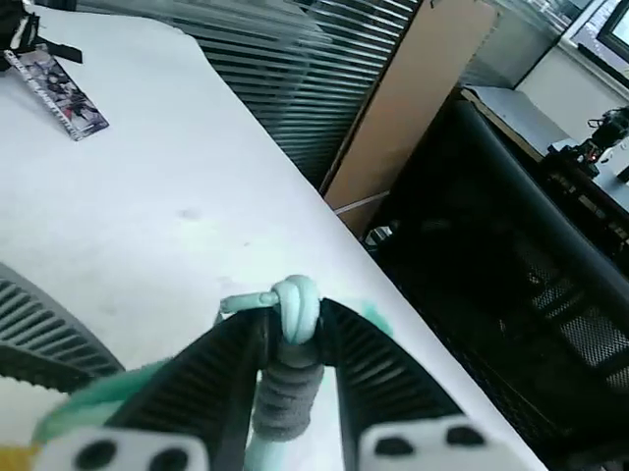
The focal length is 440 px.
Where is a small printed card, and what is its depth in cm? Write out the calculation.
Position in the image: (59, 92)
Opposite edges: (43, 102), (71, 79)
Span in the image = √((71 - 43)² + (102 - 79)²) = 36 px
True span ≈ 4.0 cm
Distance from the camera = focal length × true span / span in the image = 440 × 4.0 / 36 = 48.9 cm
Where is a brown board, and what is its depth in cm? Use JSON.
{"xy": [423, 98], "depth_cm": 120.8}
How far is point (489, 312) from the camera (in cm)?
63.3
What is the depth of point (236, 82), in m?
0.907
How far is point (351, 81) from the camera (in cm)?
112.7
